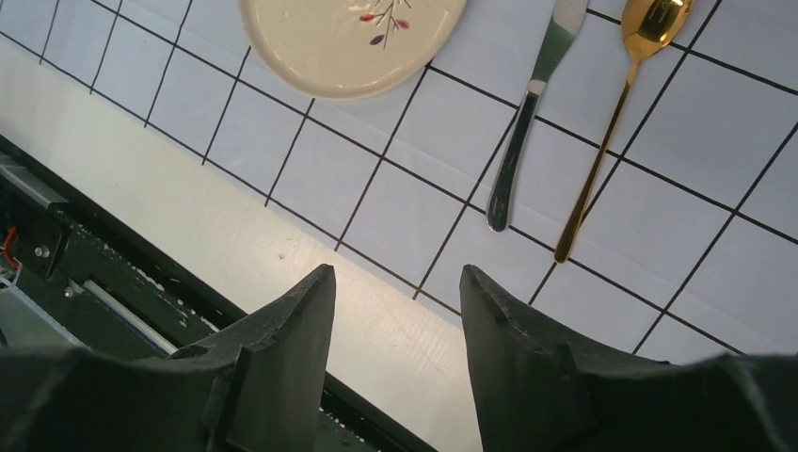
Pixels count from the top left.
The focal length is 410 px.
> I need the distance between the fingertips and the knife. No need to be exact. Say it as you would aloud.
two hundred fifty-four millimetres
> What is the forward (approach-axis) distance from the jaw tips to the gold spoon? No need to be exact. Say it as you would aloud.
one hundred eighty-eight millimetres
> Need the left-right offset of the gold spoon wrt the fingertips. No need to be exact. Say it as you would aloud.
right by one hundred sixty-seven millimetres
